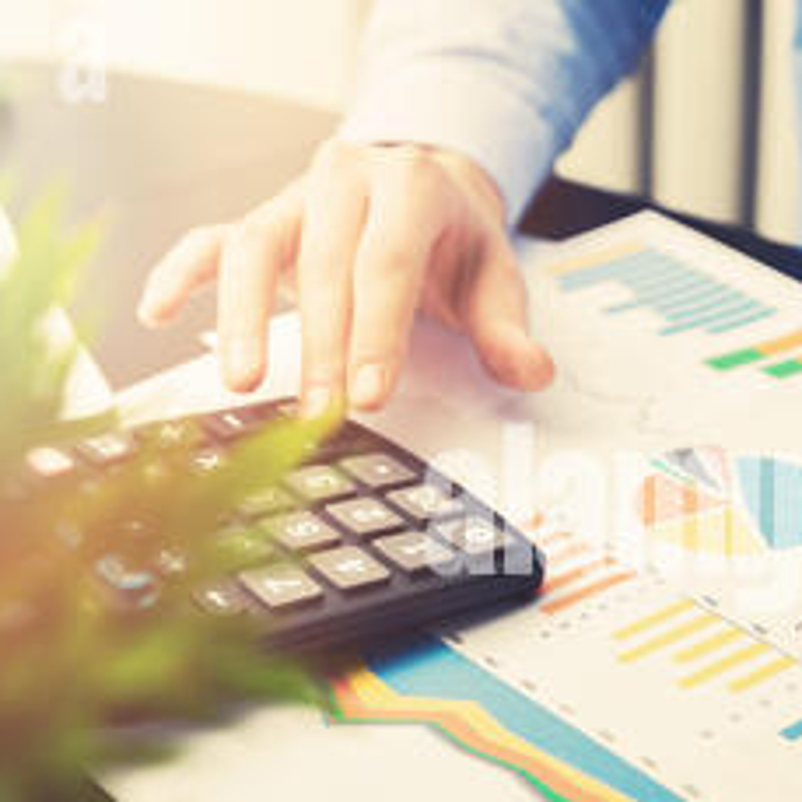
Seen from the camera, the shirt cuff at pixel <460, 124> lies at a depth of 87.0 cm.
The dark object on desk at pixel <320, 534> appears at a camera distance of 62.5 cm.
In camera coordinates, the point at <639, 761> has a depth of 57.1 cm.
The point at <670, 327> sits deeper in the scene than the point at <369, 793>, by 23.7 cm.
